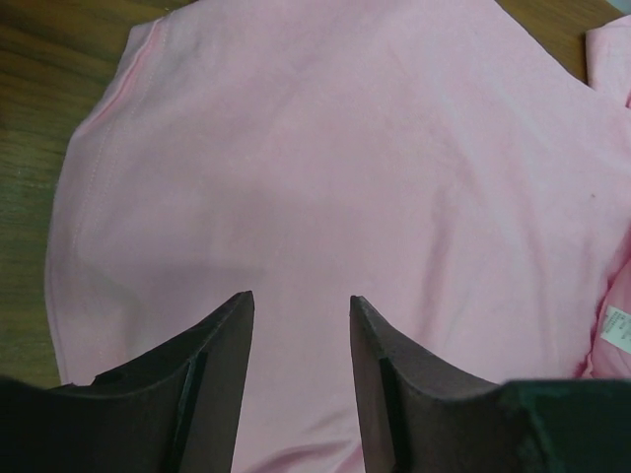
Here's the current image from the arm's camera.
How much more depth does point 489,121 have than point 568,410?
25.0 centimeters.
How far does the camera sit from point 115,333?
19.0 centimeters.
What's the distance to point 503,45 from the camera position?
28.2 centimeters.
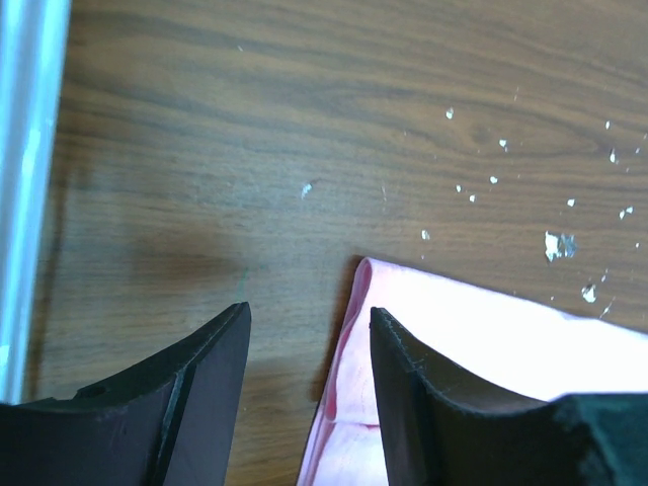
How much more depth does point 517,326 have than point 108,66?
11.6 centimeters.
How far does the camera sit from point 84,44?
16.6 centimeters.
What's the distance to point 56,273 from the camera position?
17.4 centimeters.
